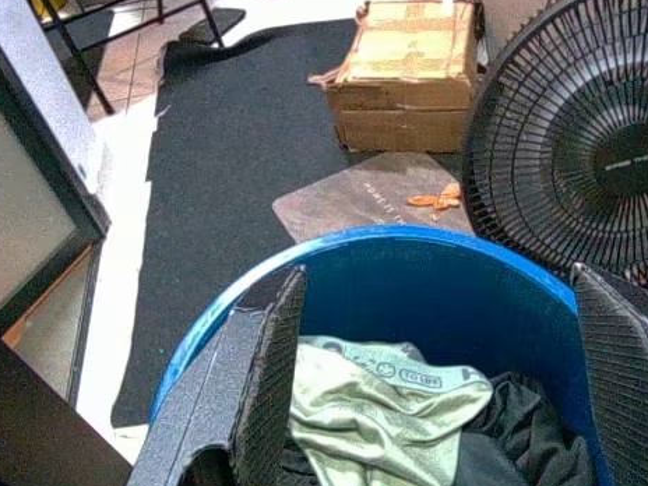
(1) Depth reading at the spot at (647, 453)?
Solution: The spot at (647, 453) sits 7.8 centimeters from the camera.
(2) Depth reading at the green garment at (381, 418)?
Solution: The green garment at (381, 418) sits 39.7 centimeters from the camera.
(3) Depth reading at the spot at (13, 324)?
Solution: The spot at (13, 324) sits 109.3 centimeters from the camera.
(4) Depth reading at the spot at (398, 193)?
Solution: The spot at (398, 193) sits 117.9 centimeters from the camera.
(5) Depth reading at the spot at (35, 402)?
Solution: The spot at (35, 402) sits 47.3 centimeters from the camera.
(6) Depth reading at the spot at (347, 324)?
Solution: The spot at (347, 324) sits 49.5 centimeters from the camera.
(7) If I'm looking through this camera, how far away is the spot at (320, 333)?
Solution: The depth at the spot at (320, 333) is 49.0 centimeters.
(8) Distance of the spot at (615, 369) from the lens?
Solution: From the look of it, the spot at (615, 369) is 9.1 centimeters from the camera.
